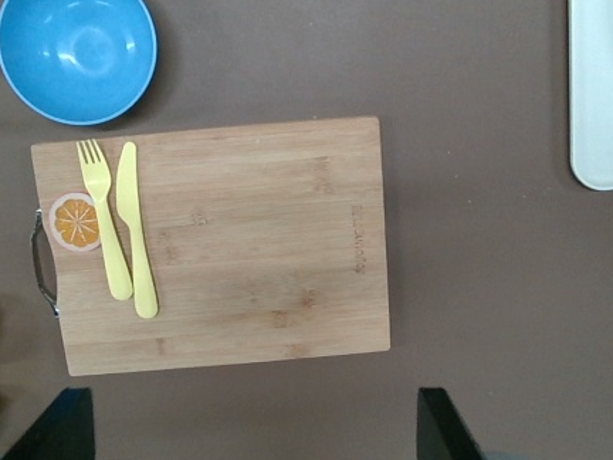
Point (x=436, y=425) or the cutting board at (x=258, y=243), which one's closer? point (x=436, y=425)
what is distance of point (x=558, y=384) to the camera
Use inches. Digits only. 23.8
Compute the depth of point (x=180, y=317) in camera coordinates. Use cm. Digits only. 55.4
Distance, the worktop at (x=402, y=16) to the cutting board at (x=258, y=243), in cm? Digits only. 25.6
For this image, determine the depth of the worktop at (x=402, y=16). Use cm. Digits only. 50.7
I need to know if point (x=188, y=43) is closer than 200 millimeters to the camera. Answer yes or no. No.
